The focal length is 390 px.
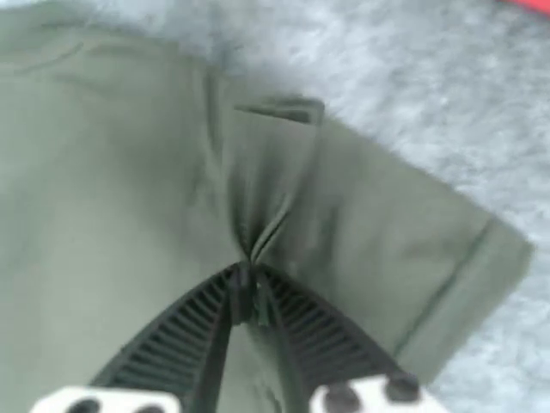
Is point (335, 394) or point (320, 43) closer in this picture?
point (335, 394)

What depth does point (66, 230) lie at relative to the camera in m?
0.164

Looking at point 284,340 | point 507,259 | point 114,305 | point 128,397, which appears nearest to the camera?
point 128,397

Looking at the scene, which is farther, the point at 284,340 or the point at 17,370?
the point at 17,370

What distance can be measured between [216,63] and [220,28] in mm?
14

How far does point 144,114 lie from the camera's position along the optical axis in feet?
0.510

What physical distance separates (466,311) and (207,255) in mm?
98

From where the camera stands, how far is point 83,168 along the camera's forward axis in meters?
0.161

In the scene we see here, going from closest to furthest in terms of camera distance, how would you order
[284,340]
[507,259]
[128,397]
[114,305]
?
[128,397]
[284,340]
[507,259]
[114,305]

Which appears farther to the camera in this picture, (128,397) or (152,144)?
(152,144)

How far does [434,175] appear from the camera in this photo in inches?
5.73

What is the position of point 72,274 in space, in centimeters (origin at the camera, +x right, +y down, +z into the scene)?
(-8.5, 2.9, 16.5)

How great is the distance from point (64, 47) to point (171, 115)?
0.175 feet

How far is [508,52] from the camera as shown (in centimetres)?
13.8

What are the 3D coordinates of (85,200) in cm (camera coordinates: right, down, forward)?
(-7.8, -0.3, 16.2)

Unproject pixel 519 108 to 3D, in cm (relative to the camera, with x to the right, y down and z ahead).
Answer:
(8.8, -3.5, 13.9)

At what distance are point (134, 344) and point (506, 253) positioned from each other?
0.411 ft

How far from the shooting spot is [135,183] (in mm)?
158

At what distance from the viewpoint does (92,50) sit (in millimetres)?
156

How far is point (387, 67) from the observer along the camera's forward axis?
5.77 inches

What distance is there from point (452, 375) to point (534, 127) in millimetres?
99

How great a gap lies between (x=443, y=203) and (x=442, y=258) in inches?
0.77

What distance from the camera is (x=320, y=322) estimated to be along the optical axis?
0.330 feet
